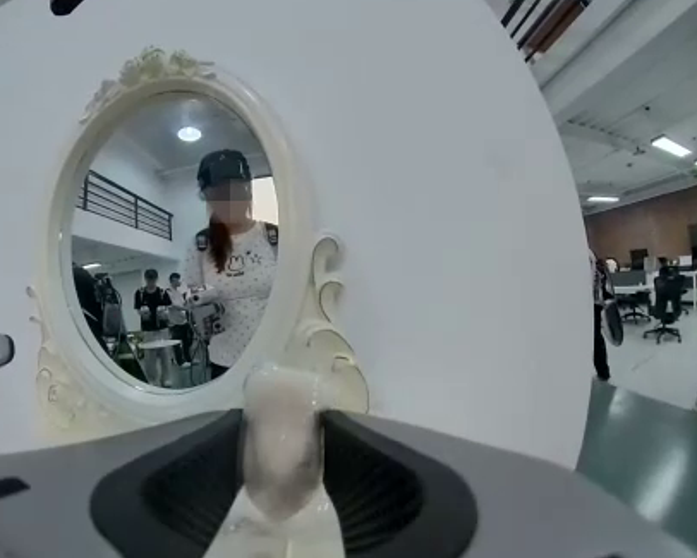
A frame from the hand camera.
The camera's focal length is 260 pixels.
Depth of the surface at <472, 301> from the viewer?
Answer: I'd estimate 42.5 cm.
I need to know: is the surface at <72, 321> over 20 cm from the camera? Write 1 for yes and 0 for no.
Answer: 1
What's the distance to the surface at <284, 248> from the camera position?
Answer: That's 35.2 cm.
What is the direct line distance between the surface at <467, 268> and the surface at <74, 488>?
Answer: Roughly 47.6 cm.
